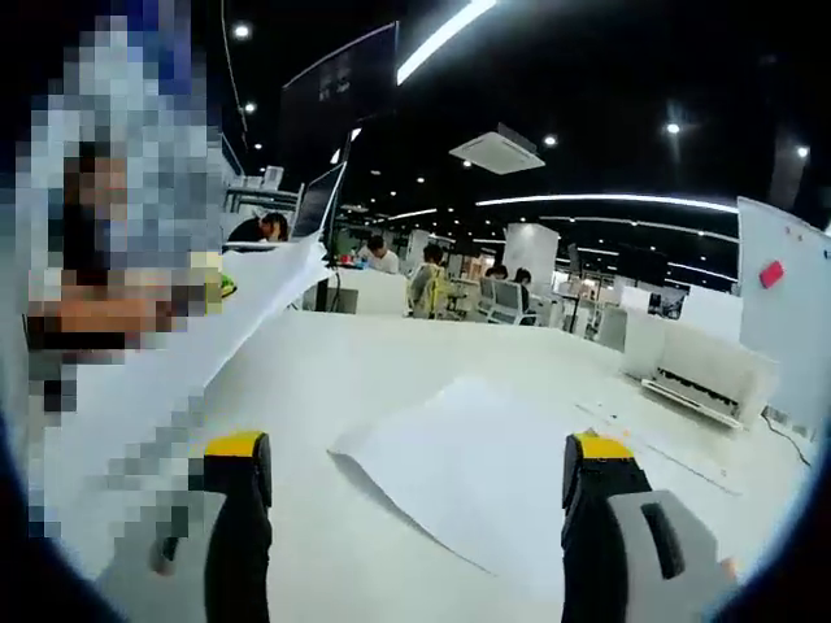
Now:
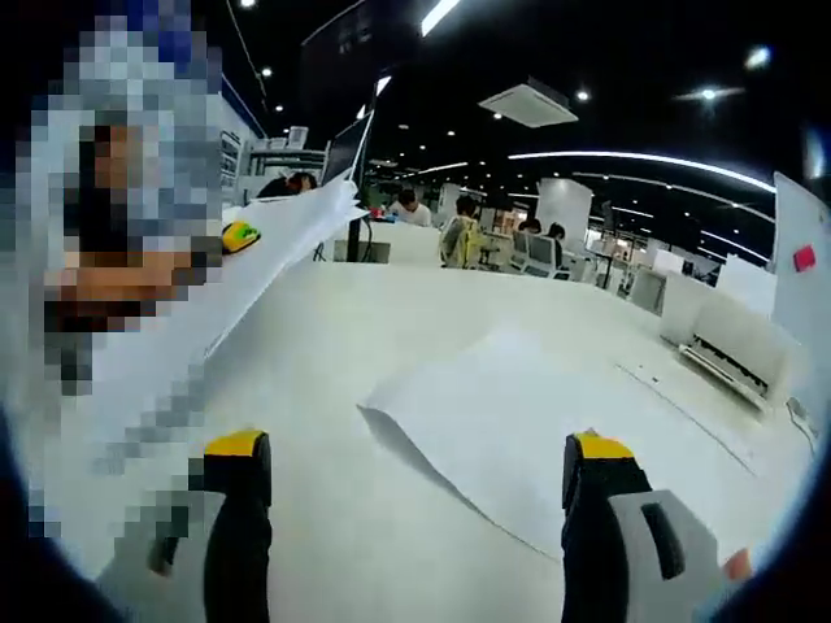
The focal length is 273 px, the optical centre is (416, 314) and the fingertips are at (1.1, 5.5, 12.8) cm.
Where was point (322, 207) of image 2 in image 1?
[295, 263]
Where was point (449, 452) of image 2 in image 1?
[415, 494]
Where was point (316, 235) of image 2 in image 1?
[291, 291]
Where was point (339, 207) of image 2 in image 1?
[310, 264]
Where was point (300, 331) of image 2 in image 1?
[274, 380]
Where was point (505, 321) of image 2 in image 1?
[471, 369]
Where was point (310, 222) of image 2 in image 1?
[285, 278]
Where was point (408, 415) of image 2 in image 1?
[377, 461]
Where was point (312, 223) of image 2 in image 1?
[286, 279]
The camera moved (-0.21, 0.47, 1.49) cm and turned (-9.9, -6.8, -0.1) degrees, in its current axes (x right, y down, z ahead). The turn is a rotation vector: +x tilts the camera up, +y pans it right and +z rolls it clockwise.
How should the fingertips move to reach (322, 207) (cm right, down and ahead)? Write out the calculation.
Same point in image 1: (295, 263)
Lens distortion: small
With the camera's turn undone = (295, 263) rotated by (9.9, 6.8, 0.1) degrees = (327, 215)
Disparity in y = 215 - 207 = 8 px, too small to triangulate
Depth: about 18.5 cm
Right of the camera: about -7.0 cm
Down from the camera: about -8.1 cm
From the fingertips = (right, down, depth) - fingertips = (-7.0, -8.1, 18.5) - (1.1, 5.5, 12.8) = (-8.1, -13.6, 5.7) cm
If I closed now, would that point be between the fingertips? no
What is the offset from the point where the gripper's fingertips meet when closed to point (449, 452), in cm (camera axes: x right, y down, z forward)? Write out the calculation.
Same point in image 1: (415, 494)
Lens distortion: too large to triangulate
Depth: about 14.0 cm
Right of the camera: about 1.9 cm
Down from the camera: about 7.8 cm
From the fingertips = (right, down, depth) - fingertips = (1.9, 7.8, 14.0) - (1.1, 5.5, 12.8) = (0.8, 2.3, 1.2) cm
If I closed now, would that point be between the fingertips? no
